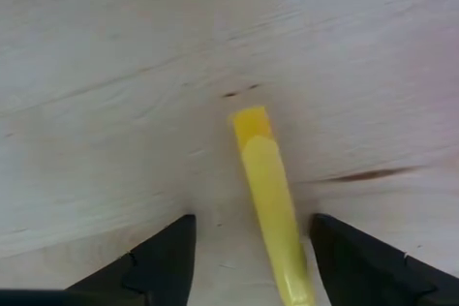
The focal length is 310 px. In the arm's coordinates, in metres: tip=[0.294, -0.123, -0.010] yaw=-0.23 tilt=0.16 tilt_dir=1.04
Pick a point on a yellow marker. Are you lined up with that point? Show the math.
Yellow marker: at (262, 161)
Going straight down, the gripper lands at: (245, 227)
Offset right in the picture ≈ 0.004 m
Offset up in the picture ≈ 0.025 m
Picture right, in the arm's axes = (cos(yaw), sin(yaw)) = (cos(-0.23), sin(-0.23)) = (0.974, -0.228)
Picture up, in the arm's axes = (-sin(yaw), cos(yaw)) = (0.228, 0.974)
Move = offset right × picture right + offset up × picture up = 0.004 × (0.974, -0.228) + 0.025 × (0.228, 0.974) = (0.010, 0.023) m
Target = tip + move = (0.294, -0.123) + (0.010, 0.023) = (0.304, -0.100) m
Length of the move = √(0.010² + 0.023²) = 0.025 m
Lined up (within 0.02 m)? 0.025 ≥ 0.02, so no
